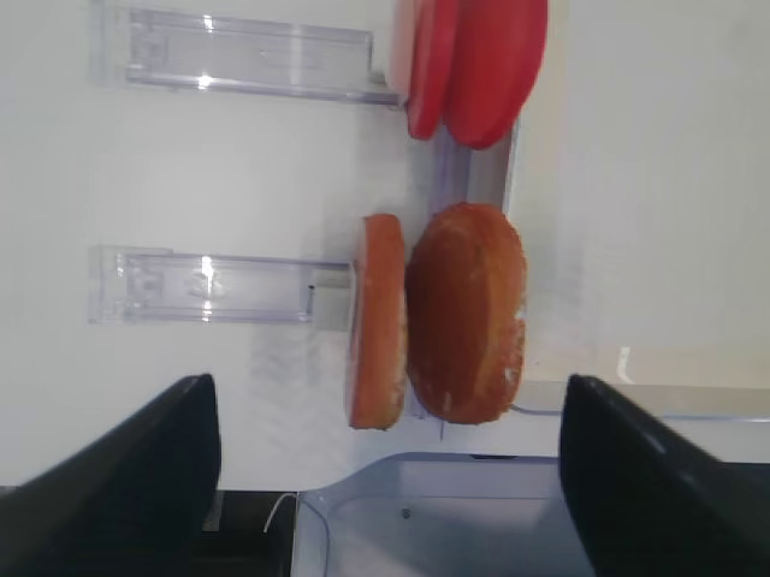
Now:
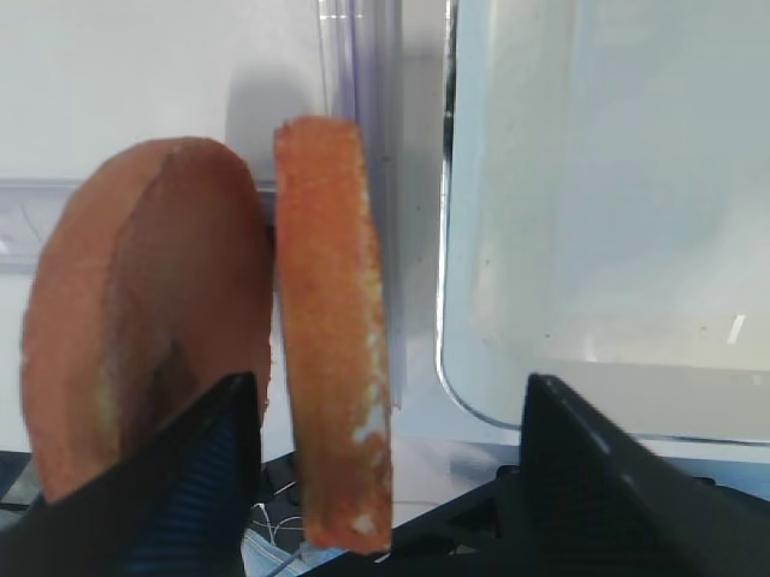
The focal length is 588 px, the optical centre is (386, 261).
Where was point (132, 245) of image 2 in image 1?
[402, 241]
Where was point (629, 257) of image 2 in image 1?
[580, 310]
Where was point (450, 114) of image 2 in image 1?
hidden
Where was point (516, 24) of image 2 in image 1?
[522, 183]
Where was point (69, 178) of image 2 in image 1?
[259, 254]
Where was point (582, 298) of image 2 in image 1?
[557, 337]
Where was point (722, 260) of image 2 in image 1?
[627, 312]
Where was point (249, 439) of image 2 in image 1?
on the gripper
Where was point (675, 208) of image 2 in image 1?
[601, 281]
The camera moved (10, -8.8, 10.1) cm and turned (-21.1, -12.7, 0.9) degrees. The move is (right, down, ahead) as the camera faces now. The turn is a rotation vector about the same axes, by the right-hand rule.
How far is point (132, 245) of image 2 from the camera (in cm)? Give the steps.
In image 1: (402, 241)
Lens distortion: small
With the camera's turn undone = (402, 241) rotated by (21.1, 12.7, -0.9) degrees = (542, 4)
Parallax in x = 542 - 132 = 410 px
Pixels from centre = 542 - 386 = 156 px
Depth = (focal length * move right - pixels from centre * move ahead) / parallax = (588 * 10 - 156 * 10.1) / 410 = (5880 - 1575.6) / 410 = 4304.4 / 410 = 10.5 cm
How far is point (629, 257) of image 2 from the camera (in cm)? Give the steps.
In image 1: (580, 310)
Lens distortion: small
With the camera's turn undone = (580, 310) rotated by (21.1, 12.7, -0.9) degrees = (751, 76)
Parallax in y = 76 - 257 = -181 px
Pixels from centre = 76 - 261 = -185 px
Depth = (focal length * move down - pixels from centre * move ahead) / parallax = (588 * (-8.8) - (-185) * 10.1) / (-181) = (-5174.4 - (-1868.5)) / (-181) = -3305.9 / (-181) = 18.3 cm
